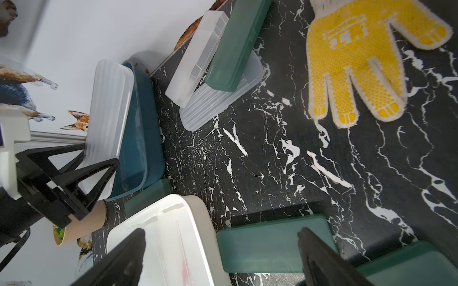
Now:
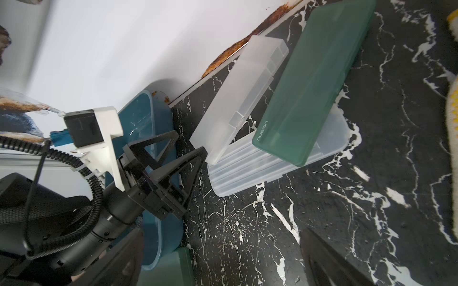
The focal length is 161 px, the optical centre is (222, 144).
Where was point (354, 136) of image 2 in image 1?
[267, 71]
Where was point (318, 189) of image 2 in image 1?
[249, 109]
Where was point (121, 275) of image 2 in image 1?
on the gripper
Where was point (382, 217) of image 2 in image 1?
[280, 115]
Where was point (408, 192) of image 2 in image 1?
[291, 97]
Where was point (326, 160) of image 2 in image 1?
[253, 89]
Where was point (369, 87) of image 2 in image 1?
[274, 39]
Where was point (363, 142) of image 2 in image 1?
[271, 74]
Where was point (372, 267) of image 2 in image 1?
[275, 145]
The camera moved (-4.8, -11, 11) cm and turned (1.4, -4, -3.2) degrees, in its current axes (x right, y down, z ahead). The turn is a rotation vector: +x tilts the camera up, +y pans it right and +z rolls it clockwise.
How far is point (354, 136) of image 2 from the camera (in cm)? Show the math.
Match in image 1: (267, 71)
Lens distortion: small
Corrected for the turn = (267, 71) rotated by (-1.4, 4, 3.2) degrees = (283, 77)
Shift in x = 283 - 354 = -71 px
Pixels from centre = 283 - 222 = 61 px
Depth = (focal length * move right - pixels from centre * move ahead) / shift = (161 * (-4.8) - 61 * 11) / (-71) = (-772.8 - 671) / (-71) = -1443.8 / (-71) = 20.3 cm
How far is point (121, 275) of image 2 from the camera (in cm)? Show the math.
Match in image 1: it moves with the camera, so can't triangulate
Estimated depth ≈ 7.4 cm
